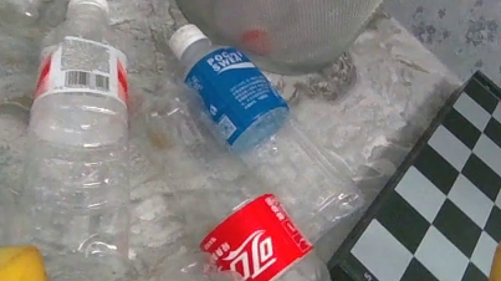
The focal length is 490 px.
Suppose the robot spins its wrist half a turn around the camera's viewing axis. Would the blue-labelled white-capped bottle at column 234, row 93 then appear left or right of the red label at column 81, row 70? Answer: left
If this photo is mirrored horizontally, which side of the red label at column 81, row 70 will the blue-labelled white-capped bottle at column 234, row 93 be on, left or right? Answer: left
